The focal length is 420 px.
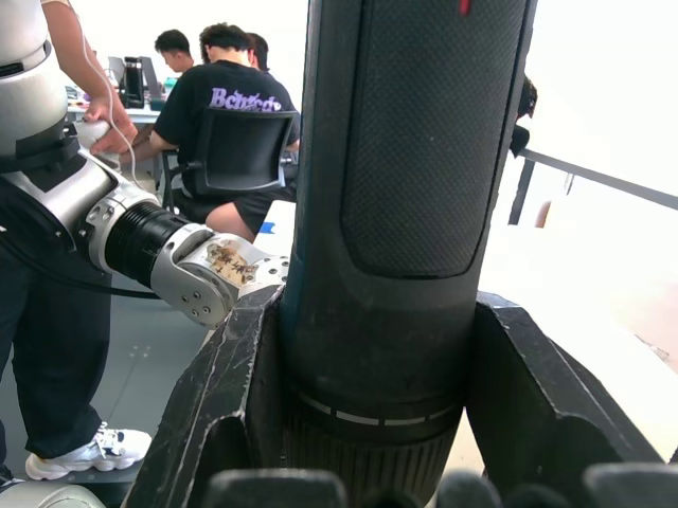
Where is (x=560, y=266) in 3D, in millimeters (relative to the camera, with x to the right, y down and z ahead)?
(298, 19, 565)

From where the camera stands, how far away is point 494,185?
6.7 centimetres

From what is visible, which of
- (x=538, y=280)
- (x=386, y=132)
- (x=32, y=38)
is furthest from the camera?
(x=538, y=280)

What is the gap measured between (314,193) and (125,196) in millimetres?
277

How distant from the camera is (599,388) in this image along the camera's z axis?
0.199 ft

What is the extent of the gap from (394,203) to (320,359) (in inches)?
1.22

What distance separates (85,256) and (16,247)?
0.051 metres

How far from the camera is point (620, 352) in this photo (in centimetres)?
37.6

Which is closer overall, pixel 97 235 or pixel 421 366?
pixel 421 366

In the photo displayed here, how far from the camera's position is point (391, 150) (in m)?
0.061

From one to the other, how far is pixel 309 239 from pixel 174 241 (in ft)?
0.771

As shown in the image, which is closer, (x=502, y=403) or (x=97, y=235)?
(x=502, y=403)

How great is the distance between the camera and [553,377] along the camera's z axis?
0.202ft

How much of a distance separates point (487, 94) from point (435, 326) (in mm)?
38

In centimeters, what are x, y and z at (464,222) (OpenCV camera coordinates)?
(1.9, -0.5, 6.6)

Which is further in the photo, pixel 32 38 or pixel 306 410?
pixel 32 38

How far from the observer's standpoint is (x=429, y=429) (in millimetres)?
78

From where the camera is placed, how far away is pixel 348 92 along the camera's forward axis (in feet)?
0.199

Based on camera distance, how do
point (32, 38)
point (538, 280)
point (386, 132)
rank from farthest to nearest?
point (538, 280) → point (32, 38) → point (386, 132)

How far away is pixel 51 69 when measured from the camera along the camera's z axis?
10.15 inches

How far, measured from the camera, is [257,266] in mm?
263

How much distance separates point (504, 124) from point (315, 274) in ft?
0.126

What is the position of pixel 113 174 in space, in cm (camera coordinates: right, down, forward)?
(-17.2, -5.9, 31.1)
